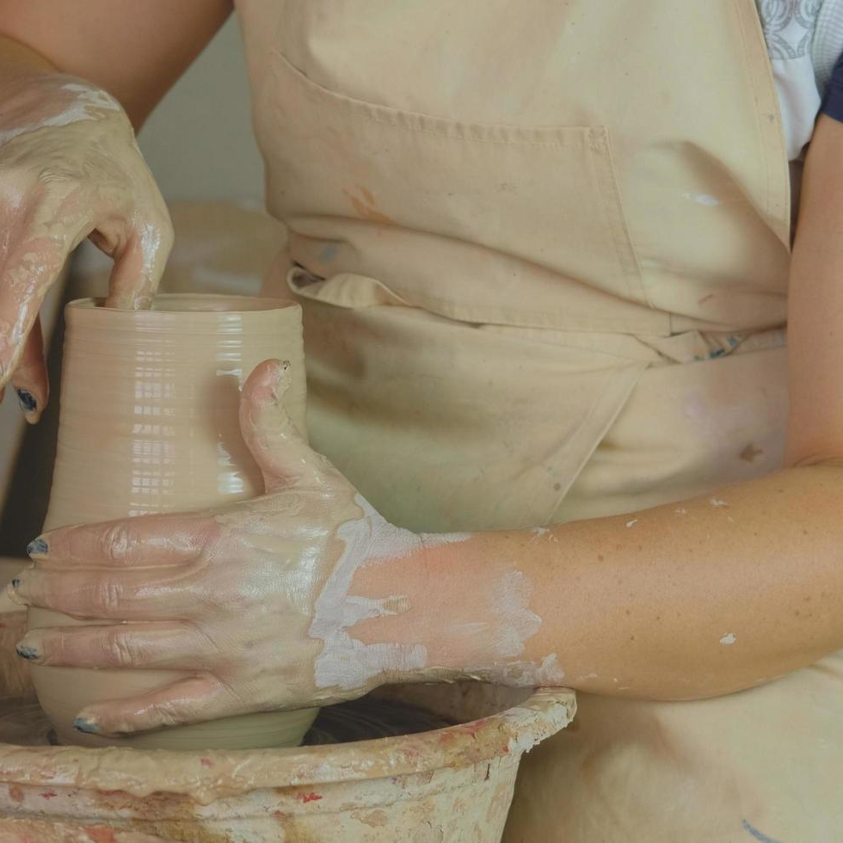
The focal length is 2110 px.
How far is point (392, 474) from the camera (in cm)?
118.5
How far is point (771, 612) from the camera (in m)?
0.999
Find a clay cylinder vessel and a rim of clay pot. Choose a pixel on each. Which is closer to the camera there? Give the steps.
Clay cylinder vessel: pixel (161, 464), depth ~ 101.1 cm
Rim of clay pot: pixel (133, 765), depth ~ 88.5 cm
Compare the depths: 88.5 < 101.1
Closer to the camera: rim of clay pot
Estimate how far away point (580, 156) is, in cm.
109.3
